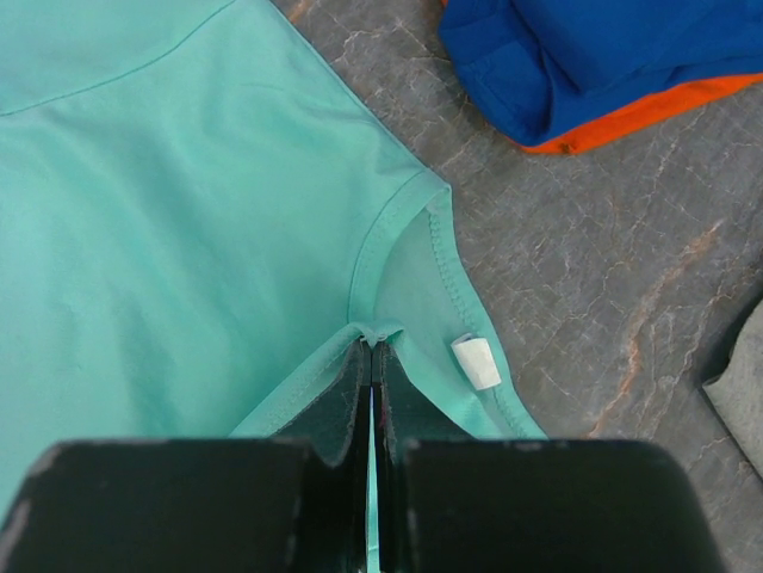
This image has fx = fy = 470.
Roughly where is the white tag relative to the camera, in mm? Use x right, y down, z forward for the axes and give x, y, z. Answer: (47, 33, 234)
